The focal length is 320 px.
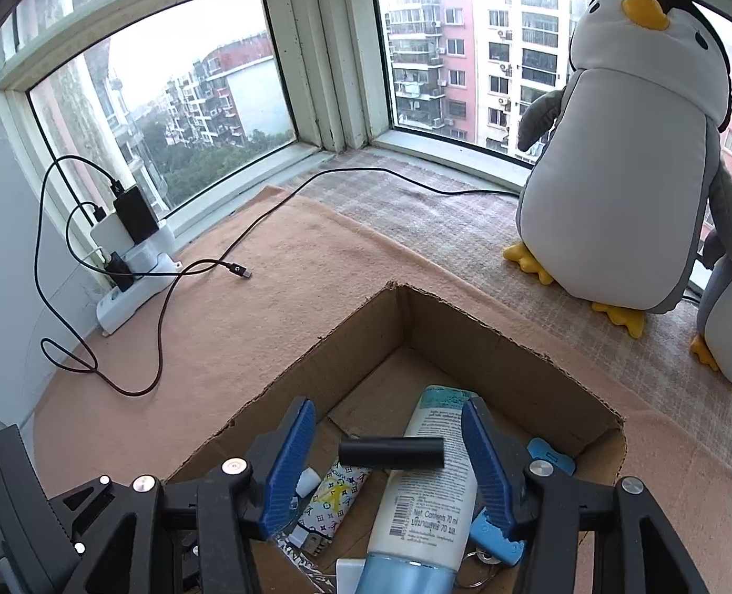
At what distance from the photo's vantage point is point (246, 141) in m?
0.45

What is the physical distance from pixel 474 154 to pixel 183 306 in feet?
1.37

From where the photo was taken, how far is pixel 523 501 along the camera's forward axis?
57mm

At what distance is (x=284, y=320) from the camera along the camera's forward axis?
28.1 cm

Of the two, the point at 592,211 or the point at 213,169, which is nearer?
the point at 592,211

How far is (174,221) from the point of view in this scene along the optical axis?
408 millimetres

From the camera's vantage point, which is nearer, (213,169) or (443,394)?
(443,394)

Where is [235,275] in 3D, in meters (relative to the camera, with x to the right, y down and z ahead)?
(-0.142, -0.025, 0.335)

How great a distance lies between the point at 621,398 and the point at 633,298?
0.284 ft

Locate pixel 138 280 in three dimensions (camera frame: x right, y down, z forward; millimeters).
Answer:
(-278, -26, 325)

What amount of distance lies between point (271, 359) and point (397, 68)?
0.45 m

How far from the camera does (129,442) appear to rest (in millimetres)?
218

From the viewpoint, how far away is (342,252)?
327 millimetres

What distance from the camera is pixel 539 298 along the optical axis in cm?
25.5

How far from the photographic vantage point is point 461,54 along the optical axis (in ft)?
1.06

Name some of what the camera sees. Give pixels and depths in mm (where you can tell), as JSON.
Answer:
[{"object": "black cylinder", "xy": [391, 453], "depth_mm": 141}, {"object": "key ring", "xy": [496, 533]}]

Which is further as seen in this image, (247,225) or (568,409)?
(247,225)

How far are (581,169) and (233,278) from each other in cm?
34.3
